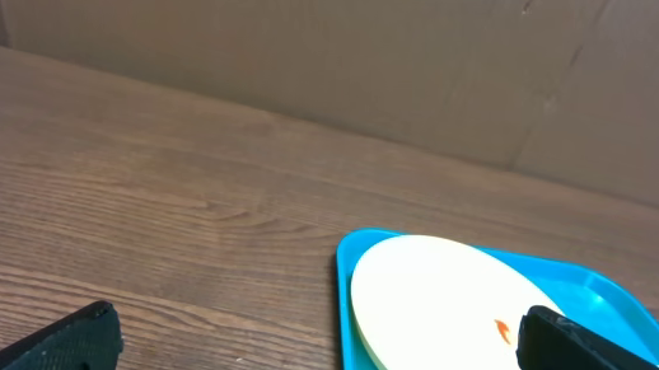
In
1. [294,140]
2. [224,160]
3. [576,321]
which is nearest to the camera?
[576,321]

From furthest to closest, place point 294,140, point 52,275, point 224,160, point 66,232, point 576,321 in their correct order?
point 294,140 → point 224,160 → point 576,321 → point 66,232 → point 52,275

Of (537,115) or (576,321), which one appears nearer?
(576,321)

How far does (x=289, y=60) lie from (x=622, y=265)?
49.1 centimetres

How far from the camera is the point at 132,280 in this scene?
0.29 metres

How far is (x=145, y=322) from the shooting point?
10.53 inches

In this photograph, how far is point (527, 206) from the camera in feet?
1.83

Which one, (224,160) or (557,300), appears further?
(224,160)

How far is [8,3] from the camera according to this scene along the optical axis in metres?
0.56

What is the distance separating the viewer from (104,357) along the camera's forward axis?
0.291 ft

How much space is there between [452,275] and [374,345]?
0.414ft

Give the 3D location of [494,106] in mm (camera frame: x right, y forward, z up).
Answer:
(237, 598, 114)

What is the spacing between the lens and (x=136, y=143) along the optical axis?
0.44 m

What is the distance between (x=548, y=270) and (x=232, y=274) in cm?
31.4

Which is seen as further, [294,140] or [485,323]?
[294,140]

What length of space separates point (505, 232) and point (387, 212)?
0.486 ft

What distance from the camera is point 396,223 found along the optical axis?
444mm

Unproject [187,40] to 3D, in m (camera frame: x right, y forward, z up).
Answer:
(-0.199, 0.569, 0.203)

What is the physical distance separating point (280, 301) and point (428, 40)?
405 millimetres

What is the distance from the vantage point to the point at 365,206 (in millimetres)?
456

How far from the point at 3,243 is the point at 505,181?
59.0 centimetres

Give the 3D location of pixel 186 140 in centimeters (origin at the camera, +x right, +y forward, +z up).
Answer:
(-16.7, 47.6, 5.2)

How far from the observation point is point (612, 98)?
586mm
